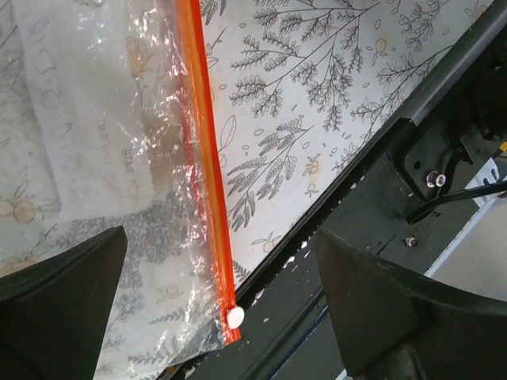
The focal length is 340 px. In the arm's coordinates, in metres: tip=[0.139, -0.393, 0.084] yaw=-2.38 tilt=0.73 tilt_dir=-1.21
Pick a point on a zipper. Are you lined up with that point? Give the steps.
Zipper: at (203, 134)
Spot straight below the gripper: (183, 200)
Offset right in the picture ~ 0.008 m
Offset up in the picture ~ 0.042 m
Picture right, in the arm's axes = (cos(yaw), sin(yaw)) = (cos(-2.38), sin(-2.38)) = (-0.724, -0.690)
Picture up, in the arm's axes = (-sin(yaw), cos(yaw)) = (0.690, -0.724)
Move = offset right * picture right + offset up * picture up = 0.008 * (-0.724, -0.690) + 0.042 * (0.690, -0.724) = (0.023, -0.036) m
New position = tip + move = (0.139, -0.393) + (0.023, -0.036) = (0.162, -0.429) m
Distance to move = sqrt(0.023**2 + (-0.036)**2) = 0.043 m
Lined up (within 0.02 m)? 0.043 >= 0.02, so no
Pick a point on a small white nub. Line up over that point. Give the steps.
Small white nub: at (233, 317)
Spot straight below the gripper: (183, 200)
Offset right in the picture ~ 0.032 m
Offset up in the picture ~ -0.084 m
Picture right, in the arm's axes = (cos(yaw), sin(yaw)) = (cos(-2.38), sin(-2.38)) = (-0.724, -0.690)
Picture up, in the arm's axes = (-sin(yaw), cos(yaw)) = (0.690, -0.724)
Move = offset right * picture right + offset up * picture up = 0.032 * (-0.724, -0.690) + (-0.084) * (0.690, -0.724) = (-0.081, 0.039) m
New position = tip + move = (0.139, -0.393) + (-0.081, 0.039) = (0.058, -0.354) m
Distance to move = sqrt((-0.081)**2 + 0.039**2) = 0.090 m
Lined up before the move (within 0.02 m)? 0.090 >= 0.02, so no
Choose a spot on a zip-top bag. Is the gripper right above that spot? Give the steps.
Zip-top bag: at (101, 118)
Spot straight below the gripper: (183, 200)
Offset right in the picture ~ -0.045 m
Offset up in the picture ~ 0.051 m
Picture right, in the arm's axes = (cos(yaw), sin(yaw)) = (cos(-2.38), sin(-2.38)) = (-0.724, -0.690)
Picture up, in the arm's axes = (-sin(yaw), cos(yaw)) = (0.690, -0.724)
Move = offset right * picture right + offset up * picture up = -0.045 * (-0.724, -0.690) + 0.051 * (0.690, -0.724) = (0.068, -0.006) m
New position = tip + move = (0.139, -0.393) + (0.068, -0.006) = (0.207, -0.399) m
Distance to move = sqrt(0.068**2 + (-0.006)**2) = 0.068 m
Lined up (within 0.02 m)? 0.068 >= 0.02, so no
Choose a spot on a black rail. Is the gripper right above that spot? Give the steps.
Black rail: at (378, 198)
Spot straight below the gripper: (183, 200)
Offset right in the picture ~ 0.152 m
Offset up in the picture ~ -0.009 m
Picture right, in the arm's axes = (cos(yaw), sin(yaw)) = (cos(-2.38), sin(-2.38)) = (-0.724, -0.690)
Picture up, in the arm's axes = (-sin(yaw), cos(yaw)) = (0.690, -0.724)
Move = offset right * picture right + offset up * picture up = 0.152 * (-0.724, -0.690) + (-0.009) * (0.690, -0.724) = (-0.116, -0.098) m
New position = tip + move = (0.139, -0.393) + (-0.116, -0.098) = (0.023, -0.491) m
Distance to move = sqrt((-0.116)**2 + (-0.098)**2) = 0.152 m
Lined up (within 0.02 m)? 0.152 >= 0.02, so no
